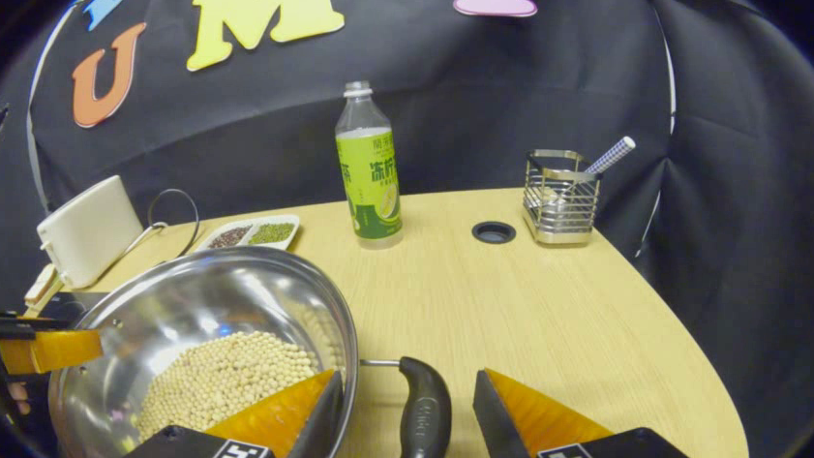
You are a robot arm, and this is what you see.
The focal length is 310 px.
the green bottle grasp width ... 6.0 cm.
the green bottle depth estimate ... 31.6 cm.
range to the pot ... 23.7 cm.
